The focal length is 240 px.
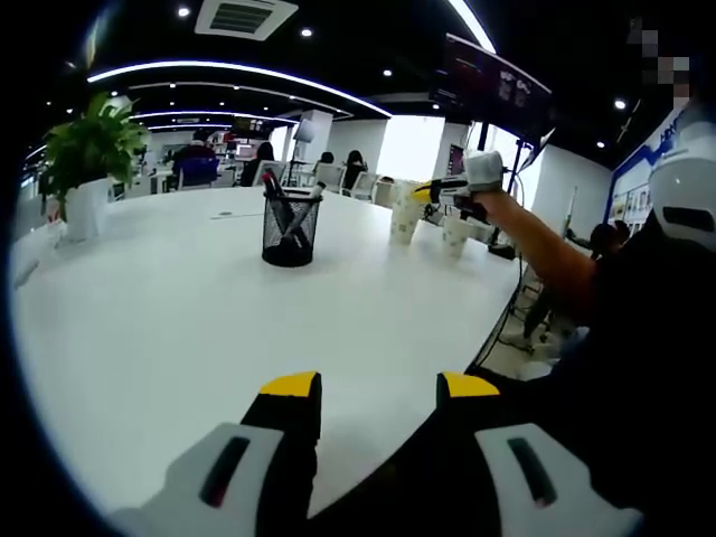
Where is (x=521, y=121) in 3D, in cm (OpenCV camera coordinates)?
(68.9, -69.9, 76.7)

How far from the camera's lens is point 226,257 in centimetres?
30.6

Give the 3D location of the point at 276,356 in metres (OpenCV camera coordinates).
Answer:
(-0.078, 0.068, 0.174)

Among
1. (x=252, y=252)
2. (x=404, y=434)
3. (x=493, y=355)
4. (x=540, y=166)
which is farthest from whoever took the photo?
(x=540, y=166)

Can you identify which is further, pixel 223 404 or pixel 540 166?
pixel 540 166

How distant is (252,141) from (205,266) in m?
3.572

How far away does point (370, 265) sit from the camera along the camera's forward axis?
0.387m

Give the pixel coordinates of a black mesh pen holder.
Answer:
(291, 229)

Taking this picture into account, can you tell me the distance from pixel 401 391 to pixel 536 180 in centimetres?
471.5

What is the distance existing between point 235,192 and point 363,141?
5673mm

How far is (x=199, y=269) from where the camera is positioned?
0.260m

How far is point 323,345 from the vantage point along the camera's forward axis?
200 mm

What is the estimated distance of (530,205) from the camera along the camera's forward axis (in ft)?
11.585

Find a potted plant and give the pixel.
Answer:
(87, 151)

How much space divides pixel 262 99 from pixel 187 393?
6.992 m

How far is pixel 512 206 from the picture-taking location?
1.191 ft

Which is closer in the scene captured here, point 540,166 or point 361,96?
point 540,166

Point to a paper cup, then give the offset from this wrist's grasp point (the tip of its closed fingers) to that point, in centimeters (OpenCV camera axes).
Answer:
[404,222], offset (7.3, -16.3, 39.5)

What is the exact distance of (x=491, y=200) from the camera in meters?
0.383

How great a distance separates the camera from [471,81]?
677 millimetres

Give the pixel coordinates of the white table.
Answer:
(156, 336)
